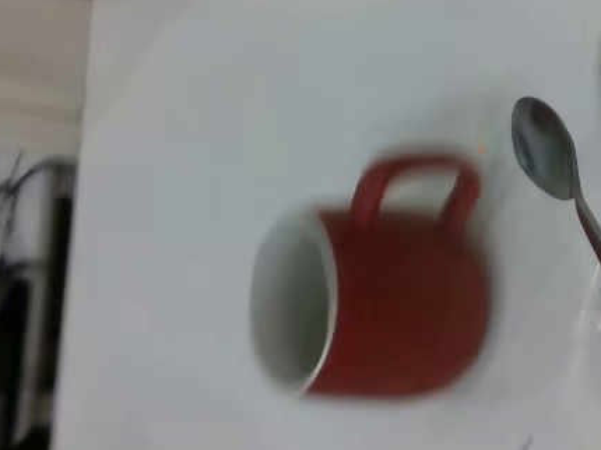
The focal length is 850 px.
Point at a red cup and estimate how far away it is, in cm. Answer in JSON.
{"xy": [371, 294], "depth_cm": 34.9}
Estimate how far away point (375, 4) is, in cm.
48.0
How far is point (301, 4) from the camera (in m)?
0.547
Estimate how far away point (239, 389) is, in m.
0.585
